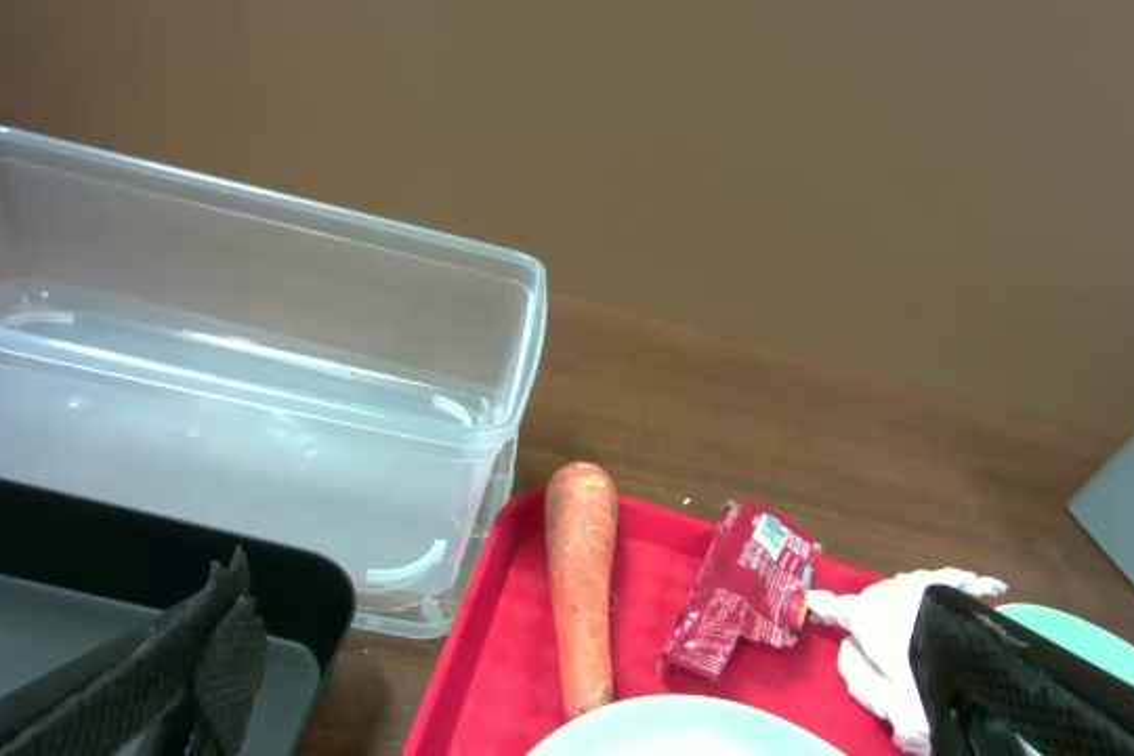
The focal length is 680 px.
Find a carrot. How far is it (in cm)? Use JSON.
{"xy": [582, 496], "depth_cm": 32.4}
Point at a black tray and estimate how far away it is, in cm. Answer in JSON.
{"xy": [51, 568], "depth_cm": 25.5}
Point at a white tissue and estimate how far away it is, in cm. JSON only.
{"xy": [876, 612], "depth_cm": 31.8}
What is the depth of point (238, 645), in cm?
9.0
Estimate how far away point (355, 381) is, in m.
0.42
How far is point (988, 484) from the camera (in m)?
0.53
